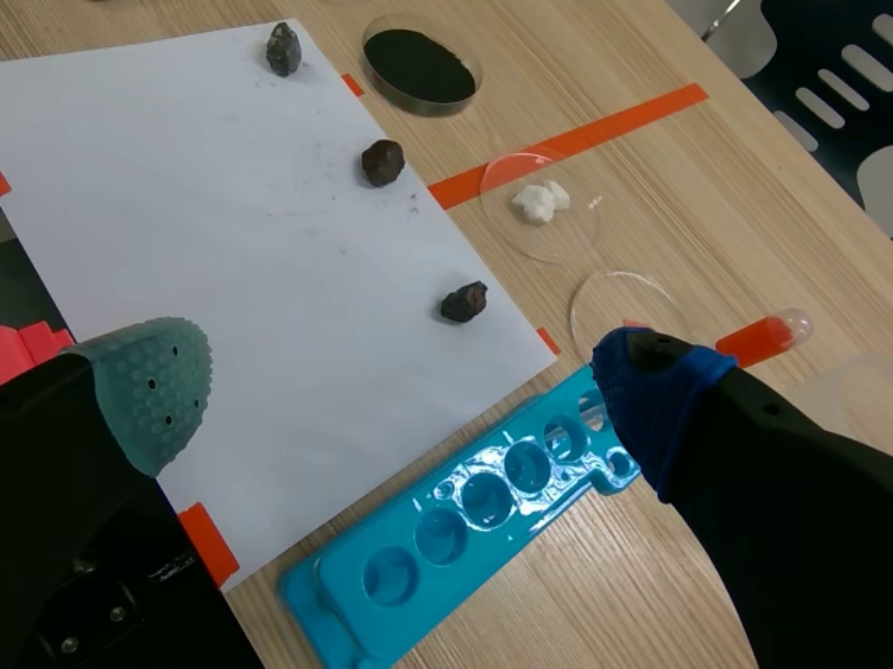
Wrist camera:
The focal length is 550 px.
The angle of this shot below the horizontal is 60 deg.
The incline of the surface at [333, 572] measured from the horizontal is 6 deg.
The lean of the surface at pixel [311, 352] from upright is 90 deg.
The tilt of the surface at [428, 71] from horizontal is 2 deg.
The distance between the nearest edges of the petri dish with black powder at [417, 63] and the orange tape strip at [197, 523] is 27.3 cm.
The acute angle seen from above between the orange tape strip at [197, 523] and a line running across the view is 53 deg.
